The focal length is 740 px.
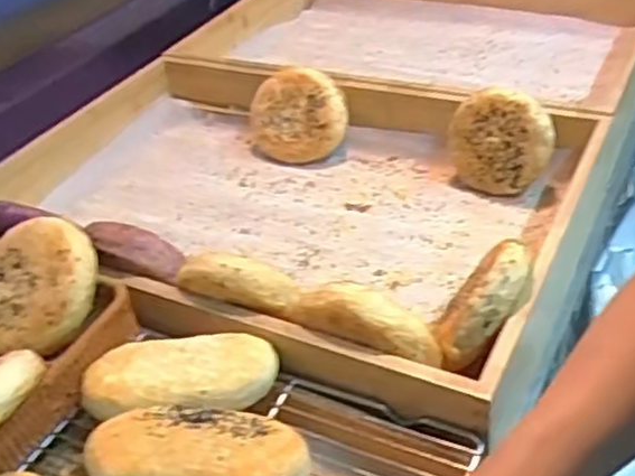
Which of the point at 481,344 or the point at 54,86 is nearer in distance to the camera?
the point at 481,344

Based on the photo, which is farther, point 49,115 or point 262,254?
point 49,115

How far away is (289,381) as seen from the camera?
22.44 inches

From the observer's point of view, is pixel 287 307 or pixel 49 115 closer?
pixel 287 307

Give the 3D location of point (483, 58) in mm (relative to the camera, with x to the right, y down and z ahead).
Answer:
(252, -272, 1109)

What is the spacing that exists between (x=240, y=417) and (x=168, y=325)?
0.485 feet

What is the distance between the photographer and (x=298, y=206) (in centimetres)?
83.6

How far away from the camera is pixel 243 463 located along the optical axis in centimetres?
47.6

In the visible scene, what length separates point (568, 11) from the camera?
1057 mm

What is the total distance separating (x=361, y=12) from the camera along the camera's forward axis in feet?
4.189

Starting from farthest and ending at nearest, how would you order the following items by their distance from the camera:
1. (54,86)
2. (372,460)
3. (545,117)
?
(54,86)
(545,117)
(372,460)

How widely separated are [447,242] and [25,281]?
15.40 inches

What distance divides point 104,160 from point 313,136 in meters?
0.257

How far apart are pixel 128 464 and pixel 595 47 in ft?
2.946

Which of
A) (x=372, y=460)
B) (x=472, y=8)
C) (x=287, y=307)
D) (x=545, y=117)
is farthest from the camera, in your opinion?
(x=472, y=8)

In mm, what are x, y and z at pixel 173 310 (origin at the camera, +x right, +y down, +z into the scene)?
(-121, 61, 622)

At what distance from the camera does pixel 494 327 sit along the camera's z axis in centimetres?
54.1

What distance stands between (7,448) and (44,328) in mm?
97

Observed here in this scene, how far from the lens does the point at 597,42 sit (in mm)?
1077

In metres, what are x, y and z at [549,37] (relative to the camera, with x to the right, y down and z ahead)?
(0.337, -0.291, 1.057)

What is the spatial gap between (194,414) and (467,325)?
207 millimetres

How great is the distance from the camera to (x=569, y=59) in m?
1.072

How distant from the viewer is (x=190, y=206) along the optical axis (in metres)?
0.872
